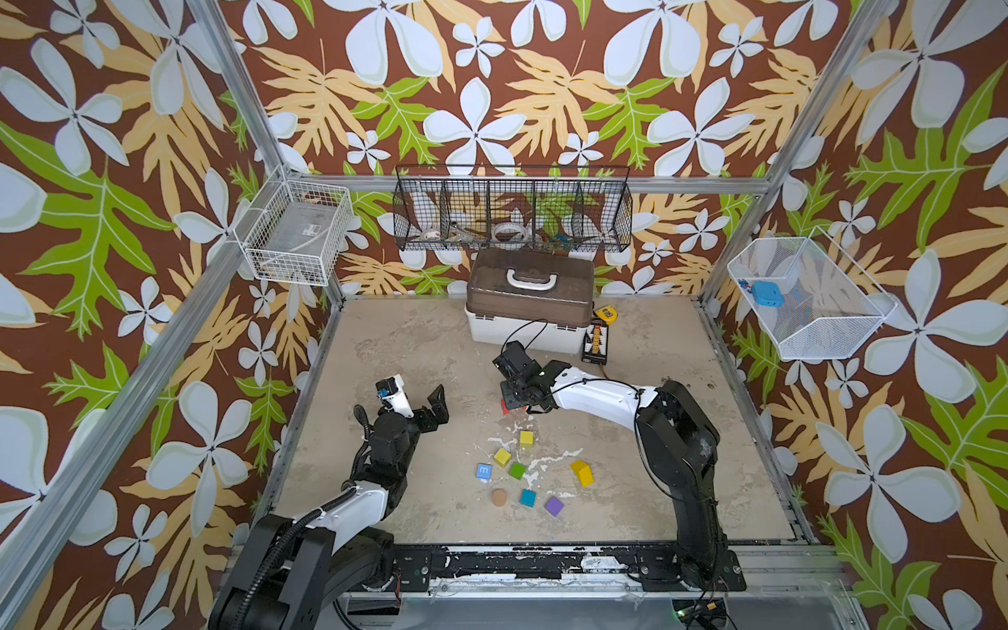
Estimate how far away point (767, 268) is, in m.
0.988
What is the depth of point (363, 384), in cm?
103.4
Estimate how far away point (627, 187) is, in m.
0.916
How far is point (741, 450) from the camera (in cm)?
93.5
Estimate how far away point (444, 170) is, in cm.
93.6
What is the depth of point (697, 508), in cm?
56.9
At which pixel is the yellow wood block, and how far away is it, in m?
(584, 472), 0.866 m
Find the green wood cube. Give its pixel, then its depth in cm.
(517, 470), 88.7 cm
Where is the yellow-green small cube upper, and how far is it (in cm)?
(527, 438), 90.9 cm
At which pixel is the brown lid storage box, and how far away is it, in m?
(544, 301), 0.927 m
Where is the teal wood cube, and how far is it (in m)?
(528, 497), 0.845 m
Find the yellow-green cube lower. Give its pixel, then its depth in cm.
(502, 458), 87.3 cm
